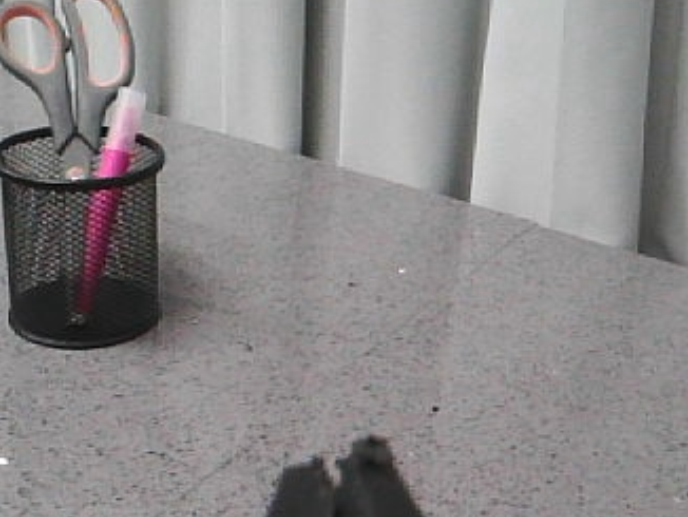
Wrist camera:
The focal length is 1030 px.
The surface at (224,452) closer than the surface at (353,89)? Yes
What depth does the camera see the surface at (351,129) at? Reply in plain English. The depth of the surface at (351,129) is 81.1 centimeters.
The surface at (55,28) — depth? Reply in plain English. As far as I can tell, the surface at (55,28) is 57.2 centimeters from the camera.
